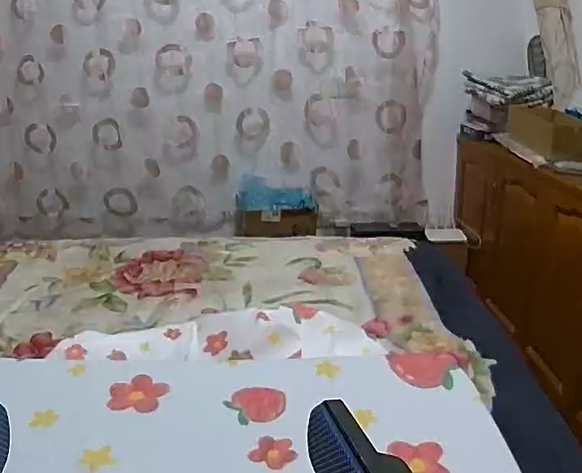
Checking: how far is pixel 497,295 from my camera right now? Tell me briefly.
Along the camera's viewing axis, pixel 497,295 is 1.86 m out.
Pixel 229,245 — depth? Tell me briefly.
Pixel 229,245 is at a depth of 1.46 m.
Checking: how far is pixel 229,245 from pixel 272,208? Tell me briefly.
The 3D distance between pixel 229,245 and pixel 272,208 comes to 0.53 m.
